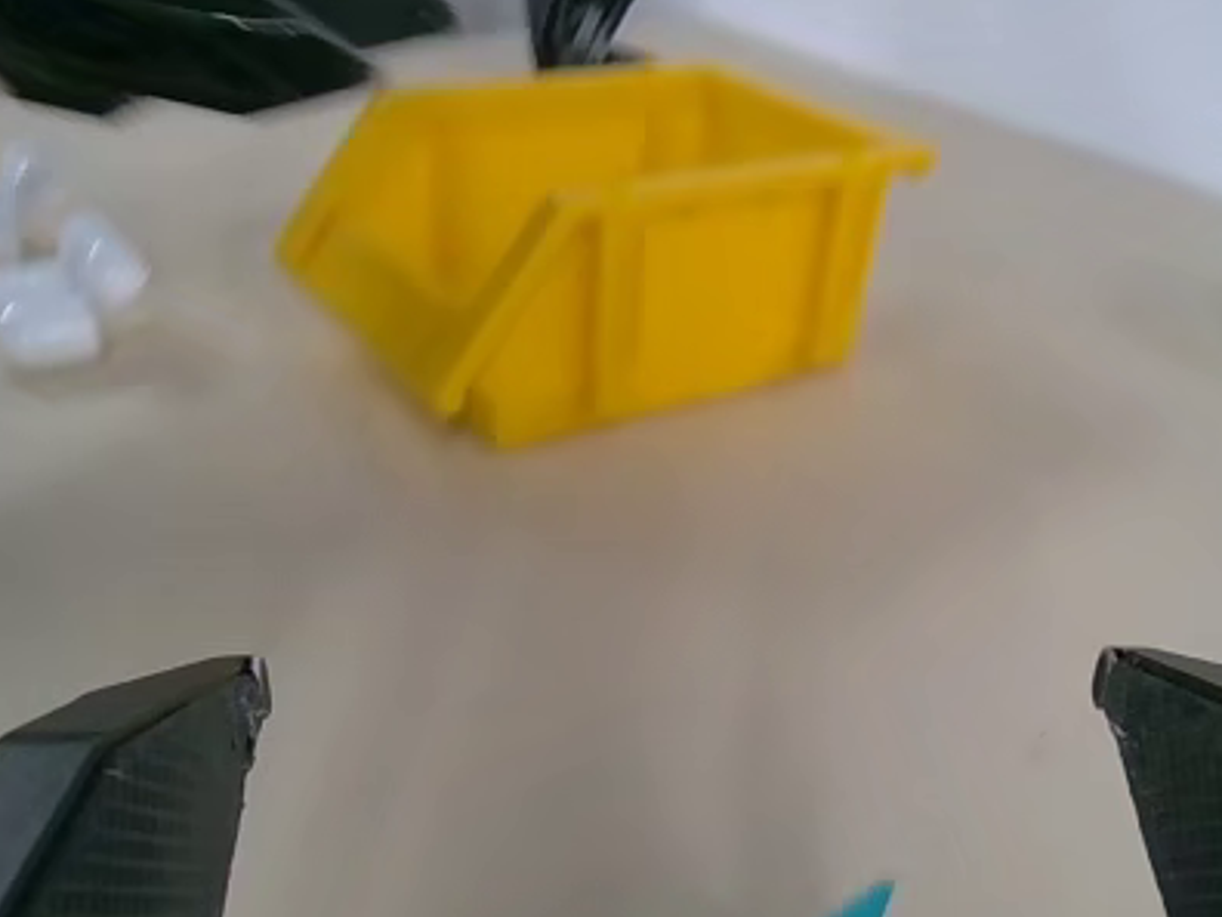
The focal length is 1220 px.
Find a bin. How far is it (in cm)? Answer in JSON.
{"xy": [600, 245], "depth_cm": 34.7}
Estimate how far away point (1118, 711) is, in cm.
10.1
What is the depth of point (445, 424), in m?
0.406
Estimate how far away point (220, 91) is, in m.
0.276
